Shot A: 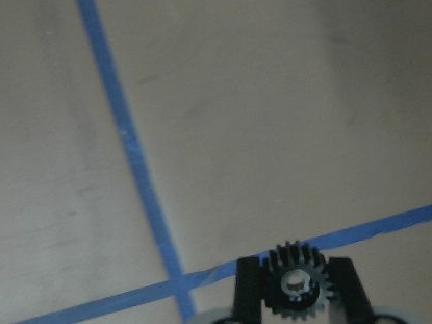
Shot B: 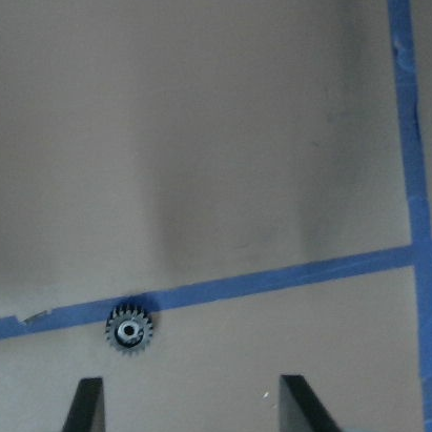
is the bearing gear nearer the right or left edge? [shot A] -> Right.
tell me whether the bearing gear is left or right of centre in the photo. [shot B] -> Left.
